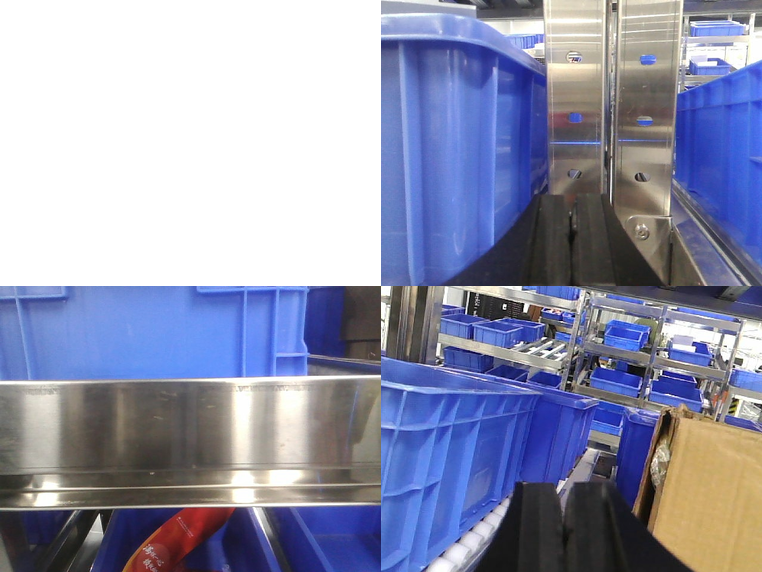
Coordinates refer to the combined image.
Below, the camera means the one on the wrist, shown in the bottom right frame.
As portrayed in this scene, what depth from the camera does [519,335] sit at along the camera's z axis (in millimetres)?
2753

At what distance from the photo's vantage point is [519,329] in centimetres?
273.6

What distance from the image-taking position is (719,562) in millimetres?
324

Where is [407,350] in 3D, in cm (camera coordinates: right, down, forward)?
(-39.9, -19.1, 91.6)

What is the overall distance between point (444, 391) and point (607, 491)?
0.208 m

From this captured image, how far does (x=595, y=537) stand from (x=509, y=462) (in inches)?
18.56

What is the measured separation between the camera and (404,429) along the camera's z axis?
10.03 inches

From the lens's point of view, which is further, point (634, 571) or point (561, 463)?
point (561, 463)

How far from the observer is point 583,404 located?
0.644m

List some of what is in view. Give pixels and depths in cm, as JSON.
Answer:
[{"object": "cardboard box", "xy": [735, 496], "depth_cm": 32.1}, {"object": "blue bin", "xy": [411, 466], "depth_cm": 28.2}]

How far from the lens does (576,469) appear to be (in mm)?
773

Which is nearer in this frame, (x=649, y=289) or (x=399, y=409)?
(x=399, y=409)

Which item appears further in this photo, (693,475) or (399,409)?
(693,475)

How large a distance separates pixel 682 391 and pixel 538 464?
7.273 ft

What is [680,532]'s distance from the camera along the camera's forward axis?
0.331 m

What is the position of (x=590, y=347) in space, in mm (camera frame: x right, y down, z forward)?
(146, -592, 2736)

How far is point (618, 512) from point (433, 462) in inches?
9.59

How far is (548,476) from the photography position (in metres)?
0.665
